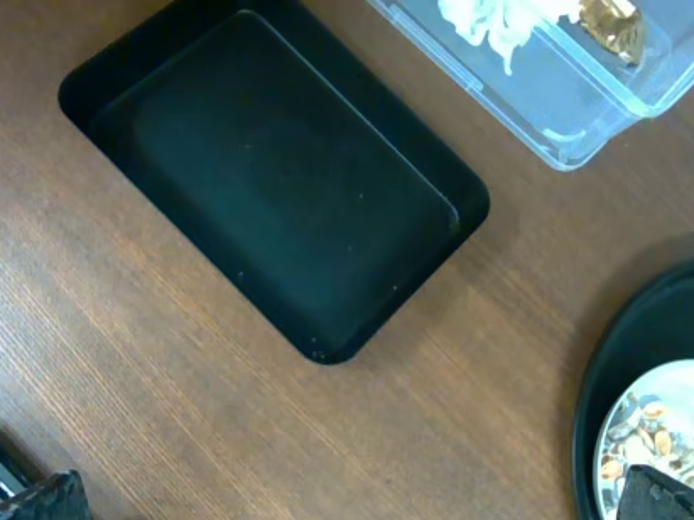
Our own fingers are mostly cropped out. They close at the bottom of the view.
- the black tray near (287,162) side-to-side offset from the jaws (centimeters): 6 to the left
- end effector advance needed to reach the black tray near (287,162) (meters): 0.36
